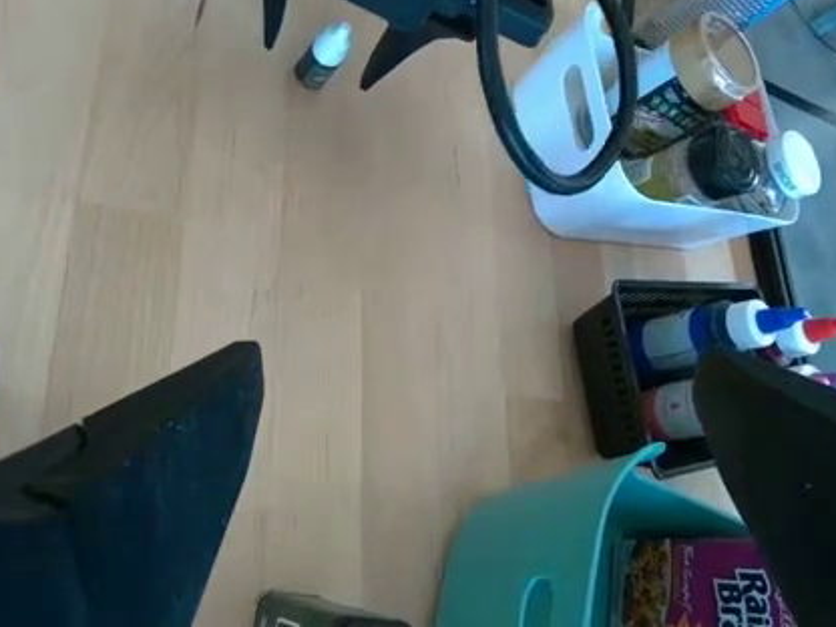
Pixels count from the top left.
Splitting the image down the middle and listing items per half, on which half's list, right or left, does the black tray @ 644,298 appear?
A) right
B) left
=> A
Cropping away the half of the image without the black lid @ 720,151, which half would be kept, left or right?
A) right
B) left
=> A
